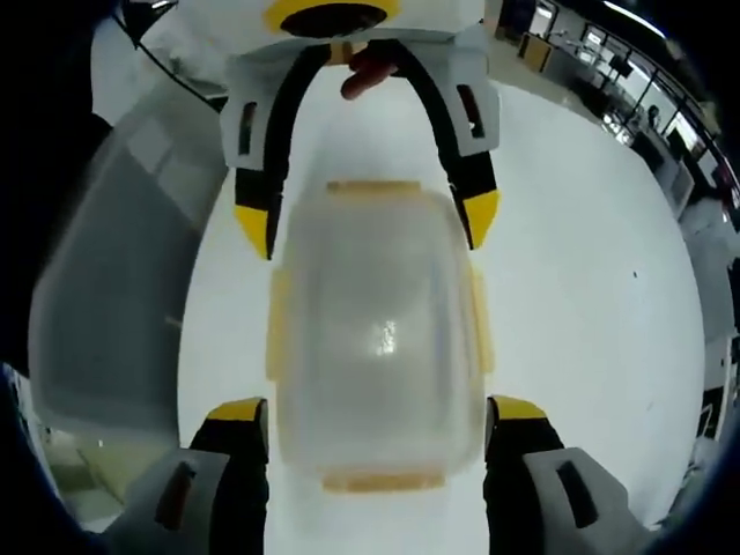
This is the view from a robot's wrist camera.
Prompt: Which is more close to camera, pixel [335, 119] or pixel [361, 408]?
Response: Pixel [361, 408]

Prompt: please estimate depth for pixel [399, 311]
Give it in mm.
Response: About 200 millimeters

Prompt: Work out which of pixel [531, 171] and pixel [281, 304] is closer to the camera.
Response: Pixel [281, 304]

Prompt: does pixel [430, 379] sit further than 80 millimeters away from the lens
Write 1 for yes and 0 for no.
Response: 1

